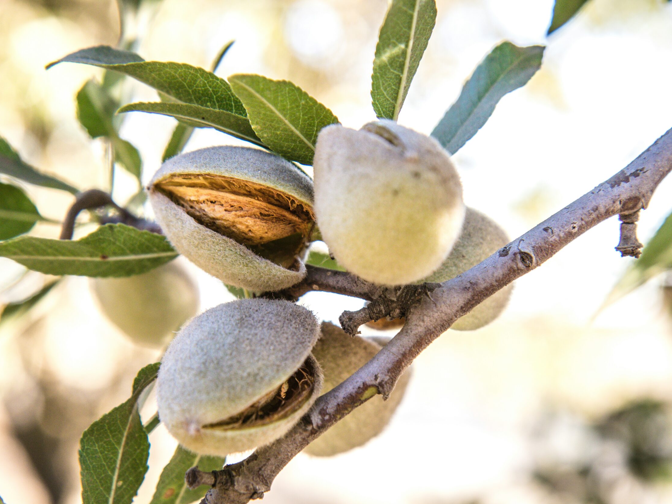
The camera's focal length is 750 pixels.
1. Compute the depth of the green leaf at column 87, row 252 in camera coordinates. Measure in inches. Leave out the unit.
6.4
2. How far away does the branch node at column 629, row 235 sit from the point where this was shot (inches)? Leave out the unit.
5.8
